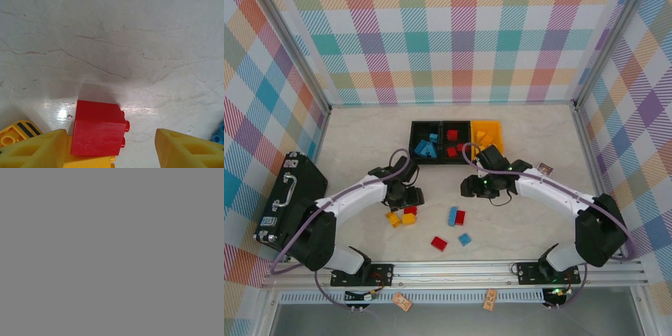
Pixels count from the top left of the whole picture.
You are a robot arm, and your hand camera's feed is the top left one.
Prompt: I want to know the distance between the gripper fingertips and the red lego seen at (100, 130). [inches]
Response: 0.4 in

